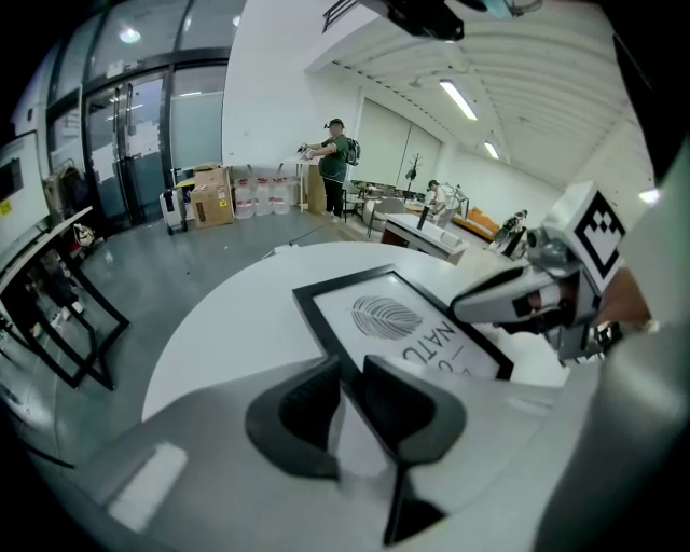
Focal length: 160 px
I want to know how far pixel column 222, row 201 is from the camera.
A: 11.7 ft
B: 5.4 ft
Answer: B: 5.4 ft
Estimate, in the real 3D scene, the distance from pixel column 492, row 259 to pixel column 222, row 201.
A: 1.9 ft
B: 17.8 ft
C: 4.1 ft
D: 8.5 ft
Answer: B: 17.8 ft
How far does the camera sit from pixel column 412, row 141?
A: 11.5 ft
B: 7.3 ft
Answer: A: 11.5 ft
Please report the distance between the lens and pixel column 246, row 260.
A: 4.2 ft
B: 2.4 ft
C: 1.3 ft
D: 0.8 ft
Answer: A: 4.2 ft
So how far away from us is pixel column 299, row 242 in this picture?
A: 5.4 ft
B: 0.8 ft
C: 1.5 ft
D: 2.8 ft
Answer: A: 5.4 ft
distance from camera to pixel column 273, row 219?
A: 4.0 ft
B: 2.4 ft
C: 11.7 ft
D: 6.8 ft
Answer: D: 6.8 ft
